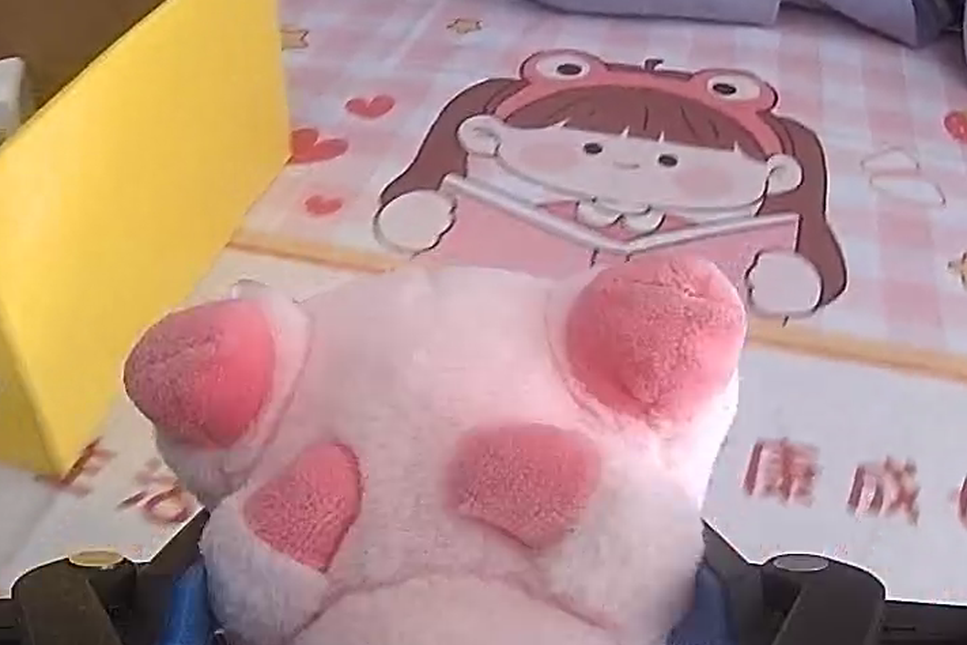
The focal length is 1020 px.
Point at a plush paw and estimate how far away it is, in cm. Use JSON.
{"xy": [463, 527], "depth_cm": 10.3}
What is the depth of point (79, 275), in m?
0.322
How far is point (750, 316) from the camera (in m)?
0.392
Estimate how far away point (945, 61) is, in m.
0.570
